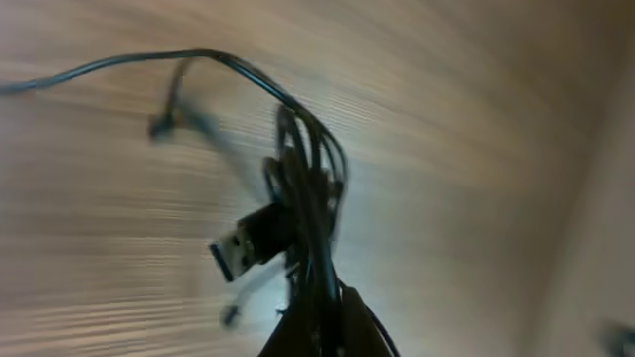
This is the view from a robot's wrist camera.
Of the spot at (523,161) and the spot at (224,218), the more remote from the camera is the spot at (523,161).
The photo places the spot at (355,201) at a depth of thirty-five centimetres.
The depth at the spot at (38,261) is twenty-two centimetres.
